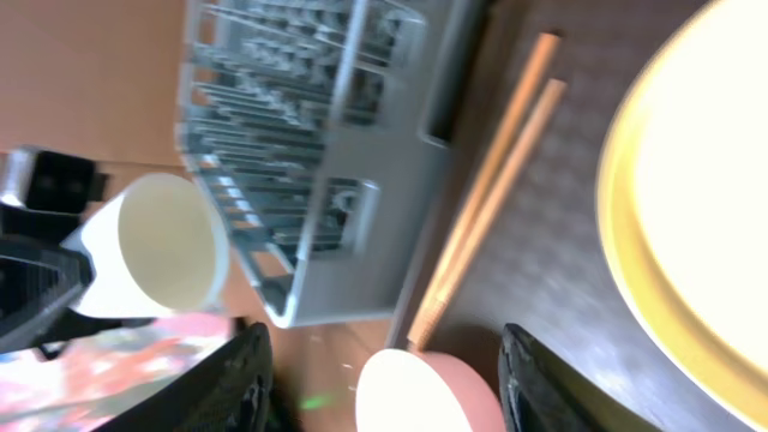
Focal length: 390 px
The gripper-frame move from the fingertips to the thin wooden chopstick at <545, 47> is 96 mm to the right, 66 mm up and 178 mm forward.
The z-distance from the camera to the grey dish rack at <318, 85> is 425 mm.
The white cup sits 160 mm from the gripper's fingertips.
Lining up the fingers on the grey dish rack means moving them 70 mm to the left and 22 mm up.
